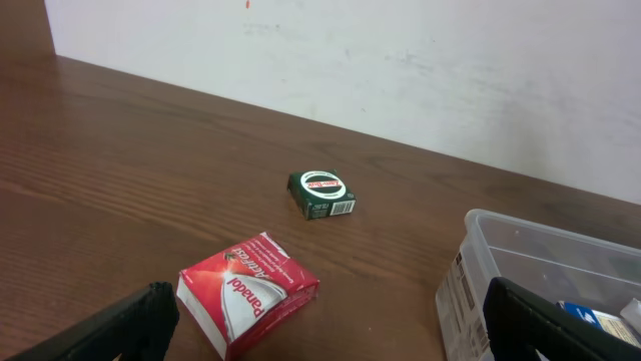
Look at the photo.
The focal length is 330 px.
The container at pixel 579,270: how far in front of the fingers, along the direction the hand points in cm? Answer in JSON.
Answer: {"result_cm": 16.0}
If the gripper moves 5 centimetres in the direction it points, is it still short of the red Panadol box at pixel 247,286, or not? Answer in JSON.
Answer: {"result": true}
What lateral offset do the fingertips have to make up to be aligned with the container at pixel 579,270 in cm? Answer in JSON. Positive means left.
Answer: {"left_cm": -23.6}
Is the gripper more to the left than the red Panadol box at pixel 247,286 is? Answer in JSON.
Answer: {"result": false}
